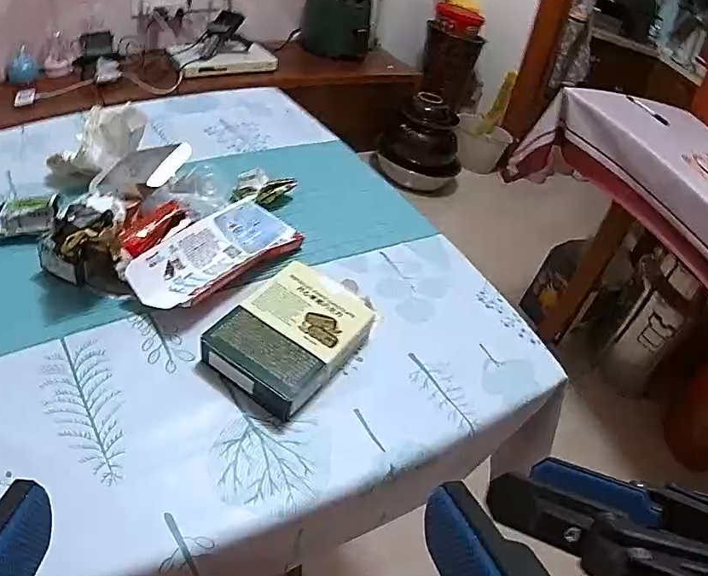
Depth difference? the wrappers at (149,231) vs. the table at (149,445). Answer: 10.7 centimetres
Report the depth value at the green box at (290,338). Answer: 40.7 centimetres
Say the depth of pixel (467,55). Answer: 199.5 centimetres
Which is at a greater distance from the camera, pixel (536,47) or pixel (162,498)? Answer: pixel (536,47)
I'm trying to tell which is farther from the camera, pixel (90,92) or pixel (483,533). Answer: pixel (90,92)
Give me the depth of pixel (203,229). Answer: 48.8 centimetres
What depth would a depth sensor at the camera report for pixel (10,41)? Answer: 132.2 centimetres
